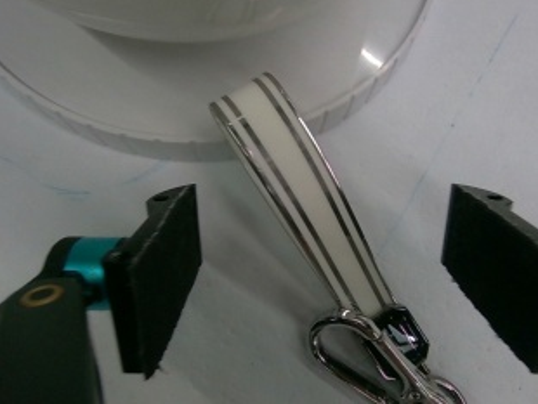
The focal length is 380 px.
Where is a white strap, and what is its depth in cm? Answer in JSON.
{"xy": [262, 127], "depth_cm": 9.0}
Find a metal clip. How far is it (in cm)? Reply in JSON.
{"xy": [417, 382], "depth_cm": 9.8}
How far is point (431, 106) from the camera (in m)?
0.133
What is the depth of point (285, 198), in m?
0.091
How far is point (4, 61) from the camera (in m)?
0.113
